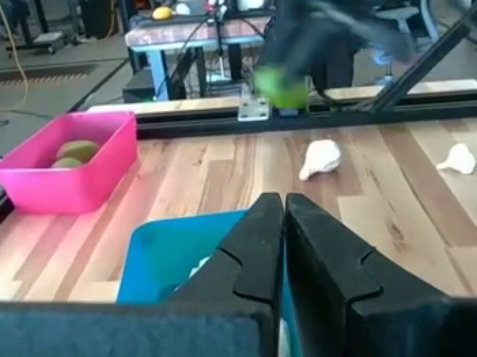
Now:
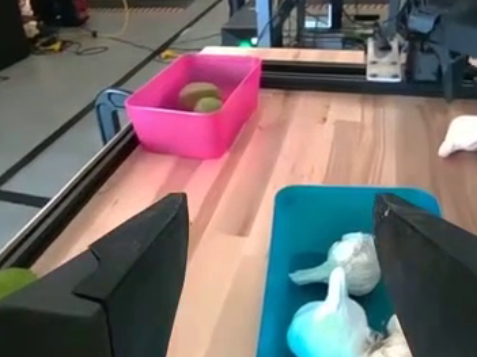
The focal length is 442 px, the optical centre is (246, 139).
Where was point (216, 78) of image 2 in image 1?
[93, 134]
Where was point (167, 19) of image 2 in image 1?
[71, 86]
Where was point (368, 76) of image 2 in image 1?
[240, 117]
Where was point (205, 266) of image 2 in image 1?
hidden
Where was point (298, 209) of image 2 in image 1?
[159, 244]
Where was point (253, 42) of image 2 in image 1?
[155, 100]
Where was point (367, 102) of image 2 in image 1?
[240, 141]
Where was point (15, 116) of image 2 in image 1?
out of view
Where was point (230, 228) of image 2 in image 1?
[102, 275]
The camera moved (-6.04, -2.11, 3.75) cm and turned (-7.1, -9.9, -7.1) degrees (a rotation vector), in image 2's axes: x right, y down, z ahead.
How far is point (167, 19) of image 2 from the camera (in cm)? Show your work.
Match in image 1: (71, 86)
Lens distortion: small
With the camera's turn undone = (71, 86) rotated by (7.1, 9.9, 7.1) degrees = (162, 17)
Parallax in x = 162 - 167 = -5 px, too small to triangulate
Depth by eye ≈ 430.4 cm
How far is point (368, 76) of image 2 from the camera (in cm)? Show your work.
Match in image 1: (240, 117)
Lens distortion: small
With the camera's turn undone = (240, 117) rotated by (7.1, 9.9, 7.1) degrees = (324, 65)
Parallax in x = 324 - 368 = -44 px
Pixels from centre = 324 - 246 = 78 px
Depth = (focal length * move right - pixels from centre * move ahead) / parallax = (442 * (-6.04) - 78 * 3.75) / (-44) = (-2669.68 - 292.5) / (-44) = -2962.18 / (-44) = 67.3 cm
